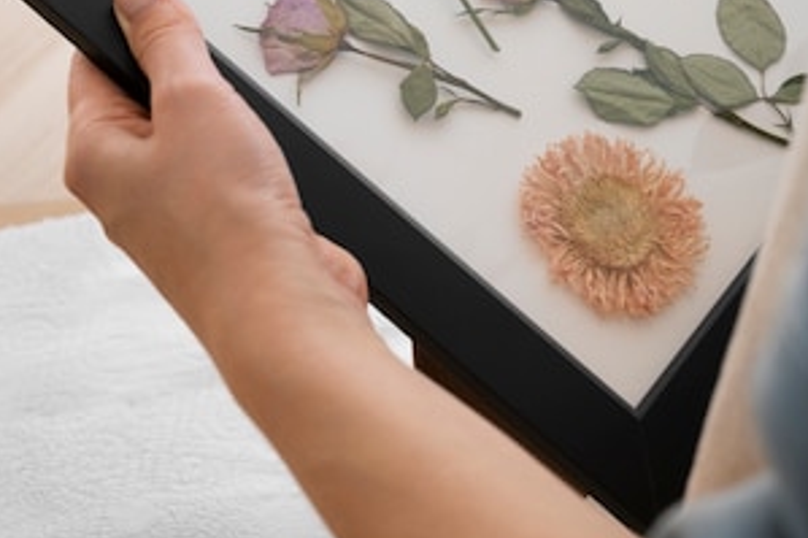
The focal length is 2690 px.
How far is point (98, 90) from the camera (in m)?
0.821
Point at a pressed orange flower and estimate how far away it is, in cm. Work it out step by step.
Location: (614, 223)
Opposite edges: (539, 158), (687, 287)
Span in pixels = √((687 − 539)² + (287 − 158)²) = 196 px
Actual span ≈ 6.3 cm
Depth = focal length × actual span ÷ span in pixels = 2690 × 6.3 ÷ 196 = 86.5 cm
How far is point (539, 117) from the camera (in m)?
0.866
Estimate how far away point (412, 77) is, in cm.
85.6
